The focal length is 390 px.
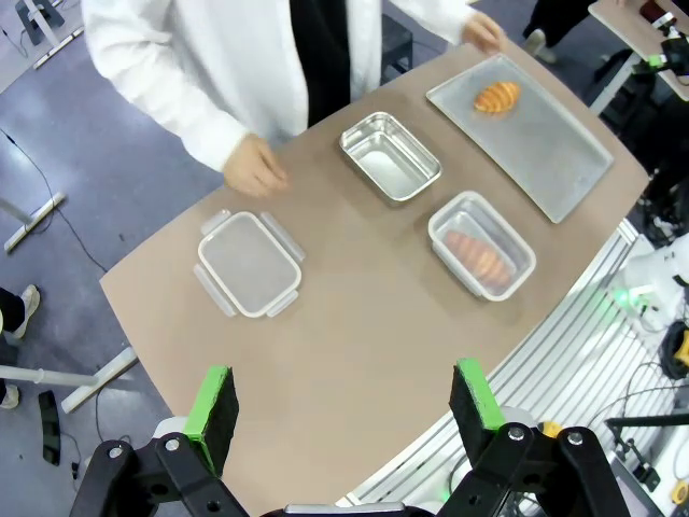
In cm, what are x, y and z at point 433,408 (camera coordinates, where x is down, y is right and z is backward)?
(24.6, 15.2, -62.3)

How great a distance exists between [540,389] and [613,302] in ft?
1.027

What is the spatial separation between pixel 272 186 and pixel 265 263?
139mm

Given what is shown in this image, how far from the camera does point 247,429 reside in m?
0.607

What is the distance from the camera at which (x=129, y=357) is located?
57.40 inches

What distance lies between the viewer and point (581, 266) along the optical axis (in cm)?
70.9

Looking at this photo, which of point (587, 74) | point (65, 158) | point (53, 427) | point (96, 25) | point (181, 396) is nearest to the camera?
point (96, 25)

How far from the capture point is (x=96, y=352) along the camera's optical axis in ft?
4.858

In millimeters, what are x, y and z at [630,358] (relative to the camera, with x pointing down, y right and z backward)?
(239, 728, -786)

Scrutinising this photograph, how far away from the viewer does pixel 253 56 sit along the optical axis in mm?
603

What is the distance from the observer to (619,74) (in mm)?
1332

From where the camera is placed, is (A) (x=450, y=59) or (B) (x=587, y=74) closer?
(A) (x=450, y=59)

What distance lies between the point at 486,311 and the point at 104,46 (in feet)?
2.604

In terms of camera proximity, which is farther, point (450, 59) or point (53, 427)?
point (53, 427)

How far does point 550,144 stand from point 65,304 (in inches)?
79.92

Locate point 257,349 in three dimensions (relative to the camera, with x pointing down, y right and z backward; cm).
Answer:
(14.6, -14.8, -64.9)

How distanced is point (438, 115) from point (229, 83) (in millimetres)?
450

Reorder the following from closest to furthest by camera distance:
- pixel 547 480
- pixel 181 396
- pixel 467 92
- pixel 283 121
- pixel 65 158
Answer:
1. pixel 547 480
2. pixel 181 396
3. pixel 283 121
4. pixel 467 92
5. pixel 65 158

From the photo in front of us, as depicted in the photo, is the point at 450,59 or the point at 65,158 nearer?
the point at 450,59

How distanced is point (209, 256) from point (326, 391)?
0.322 m

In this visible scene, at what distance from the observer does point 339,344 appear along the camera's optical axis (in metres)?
0.655

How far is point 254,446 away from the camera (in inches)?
23.55

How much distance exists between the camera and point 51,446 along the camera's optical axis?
1.329 metres
